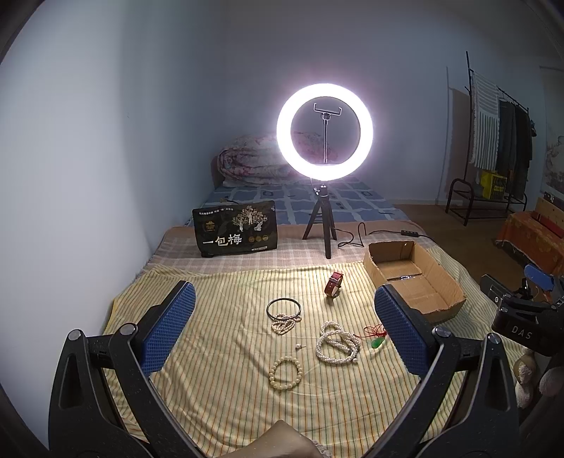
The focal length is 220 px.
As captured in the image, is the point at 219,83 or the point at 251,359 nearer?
the point at 251,359

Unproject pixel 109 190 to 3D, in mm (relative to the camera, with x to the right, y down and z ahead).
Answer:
(-421, -77, 399)

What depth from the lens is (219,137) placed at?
141.1cm

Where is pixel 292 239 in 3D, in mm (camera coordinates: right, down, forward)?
(31, 56, 706)

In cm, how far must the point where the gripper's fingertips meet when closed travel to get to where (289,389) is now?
26.4

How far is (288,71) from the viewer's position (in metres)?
1.436

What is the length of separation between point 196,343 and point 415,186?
2257 mm

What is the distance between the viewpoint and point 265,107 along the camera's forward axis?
157.3cm

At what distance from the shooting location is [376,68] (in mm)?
1415

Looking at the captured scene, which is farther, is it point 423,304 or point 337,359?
point 423,304

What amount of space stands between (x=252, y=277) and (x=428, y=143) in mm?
2142

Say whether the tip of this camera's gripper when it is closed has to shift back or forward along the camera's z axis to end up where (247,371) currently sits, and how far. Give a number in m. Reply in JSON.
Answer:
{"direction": "forward", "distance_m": 0.164}

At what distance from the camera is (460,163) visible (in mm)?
1762

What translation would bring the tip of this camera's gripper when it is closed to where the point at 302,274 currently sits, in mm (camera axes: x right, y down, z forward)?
(50, 96, 403)

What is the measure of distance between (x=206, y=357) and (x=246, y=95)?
1.752m

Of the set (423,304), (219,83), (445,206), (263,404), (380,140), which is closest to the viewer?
(263,404)

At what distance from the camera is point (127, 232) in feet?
1.570

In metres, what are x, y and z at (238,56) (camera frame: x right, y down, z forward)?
(-0.360, -1.348, 1.357)

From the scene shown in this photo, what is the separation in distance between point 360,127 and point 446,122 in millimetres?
1997

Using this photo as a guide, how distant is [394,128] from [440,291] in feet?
5.712

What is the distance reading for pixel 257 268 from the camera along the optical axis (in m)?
0.564

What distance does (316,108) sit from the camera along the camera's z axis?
1.576 ft

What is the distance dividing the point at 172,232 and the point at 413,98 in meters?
2.173

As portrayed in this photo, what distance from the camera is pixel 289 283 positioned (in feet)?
1.653

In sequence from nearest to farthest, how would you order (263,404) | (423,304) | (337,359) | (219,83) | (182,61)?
1. (263,404)
2. (337,359)
3. (423,304)
4. (182,61)
5. (219,83)

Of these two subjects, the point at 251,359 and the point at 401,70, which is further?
the point at 401,70

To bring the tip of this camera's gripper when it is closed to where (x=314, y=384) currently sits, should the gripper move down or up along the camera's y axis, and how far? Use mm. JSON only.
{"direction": "down", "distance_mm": 223}
